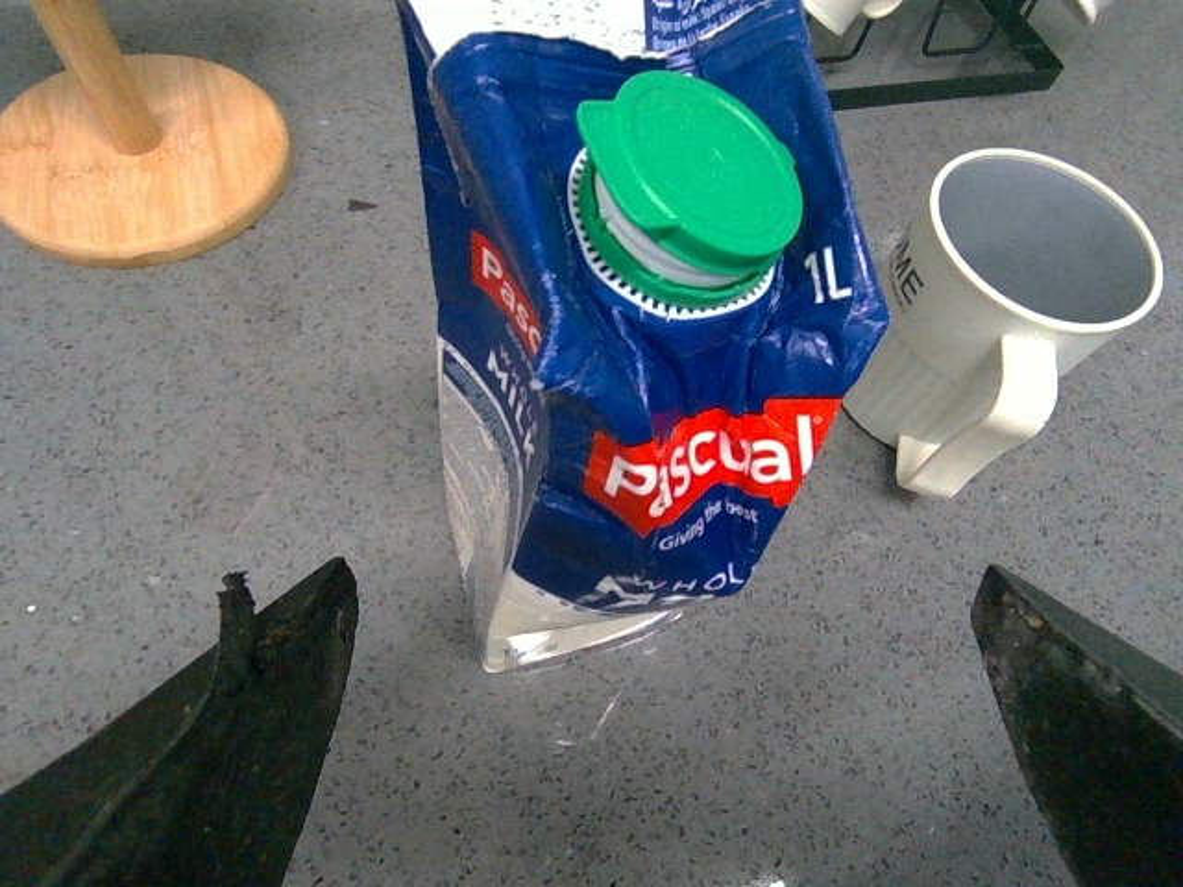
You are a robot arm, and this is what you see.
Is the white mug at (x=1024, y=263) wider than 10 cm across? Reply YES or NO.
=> NO
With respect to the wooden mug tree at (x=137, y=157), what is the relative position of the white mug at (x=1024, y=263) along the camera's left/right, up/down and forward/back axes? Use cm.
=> right 37.8 cm, down 5.7 cm, back 3.7 cm
